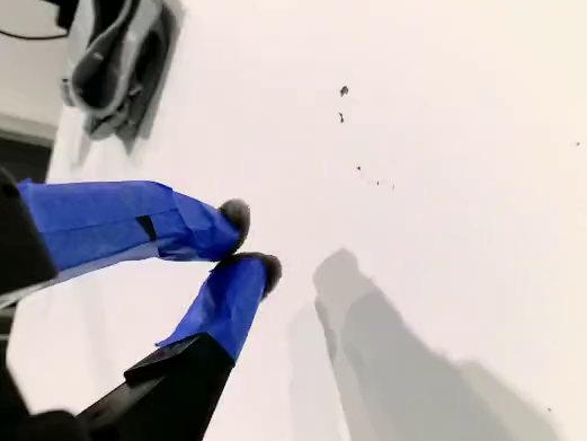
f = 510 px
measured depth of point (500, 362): 4.1 in
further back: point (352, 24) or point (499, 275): point (352, 24)
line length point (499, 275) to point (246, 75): 5.6 in
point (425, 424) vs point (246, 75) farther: point (246, 75)
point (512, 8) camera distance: 4.4 in
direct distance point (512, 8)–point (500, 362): 3.0 in
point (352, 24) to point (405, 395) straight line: 4.3 in
